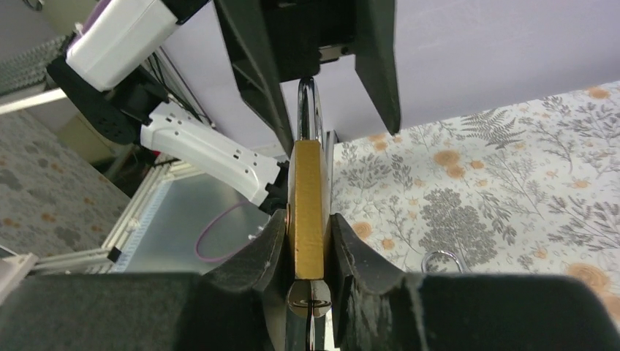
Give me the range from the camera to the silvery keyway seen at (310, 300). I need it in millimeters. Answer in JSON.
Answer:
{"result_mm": 106}
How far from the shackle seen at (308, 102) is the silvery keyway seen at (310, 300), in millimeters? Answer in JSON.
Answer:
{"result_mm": 90}
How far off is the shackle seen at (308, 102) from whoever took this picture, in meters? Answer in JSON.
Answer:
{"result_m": 0.152}
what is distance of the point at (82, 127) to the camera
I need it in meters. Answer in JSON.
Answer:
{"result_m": 2.707}
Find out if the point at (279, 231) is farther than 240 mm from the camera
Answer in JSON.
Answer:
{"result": false}
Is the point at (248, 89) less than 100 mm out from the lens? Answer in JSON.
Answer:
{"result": false}
